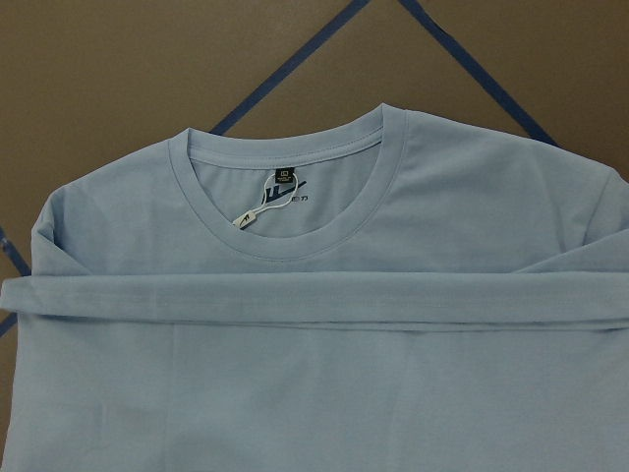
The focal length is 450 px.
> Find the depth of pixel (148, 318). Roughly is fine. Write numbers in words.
Three hundred seventy-four millimetres.
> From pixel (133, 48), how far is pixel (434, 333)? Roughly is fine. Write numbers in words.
Three hundred forty-six millimetres.
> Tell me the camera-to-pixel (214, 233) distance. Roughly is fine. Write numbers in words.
Three hundred sixty-nine millimetres.
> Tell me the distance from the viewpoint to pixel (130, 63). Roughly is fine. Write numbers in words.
Three hundred ninety-four millimetres.
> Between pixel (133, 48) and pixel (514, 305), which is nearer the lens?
Pixel (514, 305).
